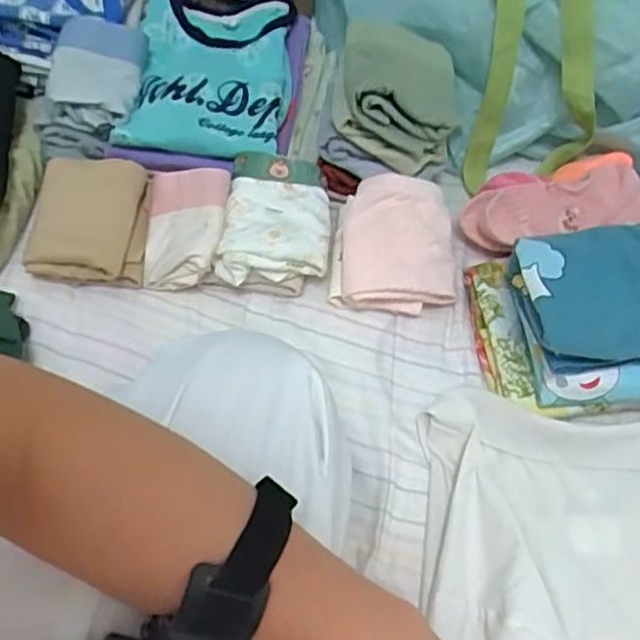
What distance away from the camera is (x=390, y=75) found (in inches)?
22.63

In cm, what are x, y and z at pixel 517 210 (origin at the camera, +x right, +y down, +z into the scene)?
(16.2, -8.9, 54.6)

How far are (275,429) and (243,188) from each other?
0.268 metres

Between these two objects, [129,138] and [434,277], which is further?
[129,138]

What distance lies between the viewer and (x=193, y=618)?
0.292 m

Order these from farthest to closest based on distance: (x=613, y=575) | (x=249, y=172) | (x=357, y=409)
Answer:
(x=249, y=172), (x=357, y=409), (x=613, y=575)

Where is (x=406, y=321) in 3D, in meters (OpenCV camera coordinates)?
(0.071, 0.001, 0.548)

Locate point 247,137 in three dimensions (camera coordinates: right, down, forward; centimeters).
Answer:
(-6.5, -16.3, 59.8)

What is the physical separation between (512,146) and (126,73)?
361 millimetres

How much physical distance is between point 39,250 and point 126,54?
0.215 metres

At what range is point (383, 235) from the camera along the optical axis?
1.746ft

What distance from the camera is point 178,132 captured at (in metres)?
0.590

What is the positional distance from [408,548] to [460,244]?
0.263 meters

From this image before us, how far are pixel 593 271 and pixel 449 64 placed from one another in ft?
0.765

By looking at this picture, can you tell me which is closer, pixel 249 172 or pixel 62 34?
pixel 249 172

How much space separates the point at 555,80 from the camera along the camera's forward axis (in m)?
0.590

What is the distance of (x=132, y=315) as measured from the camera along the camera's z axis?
0.558 metres

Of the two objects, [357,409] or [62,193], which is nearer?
[357,409]

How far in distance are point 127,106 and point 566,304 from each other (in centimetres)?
41.8

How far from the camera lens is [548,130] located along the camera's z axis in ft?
1.993

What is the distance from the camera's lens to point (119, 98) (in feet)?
2.019

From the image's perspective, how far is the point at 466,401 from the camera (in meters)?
0.488

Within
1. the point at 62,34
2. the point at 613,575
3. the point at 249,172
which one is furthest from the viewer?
the point at 62,34
